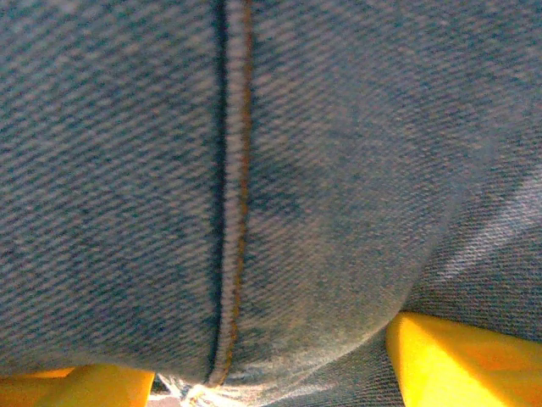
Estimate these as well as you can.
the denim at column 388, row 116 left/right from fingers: Right 0.02 m.
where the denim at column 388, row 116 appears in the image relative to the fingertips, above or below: Above.
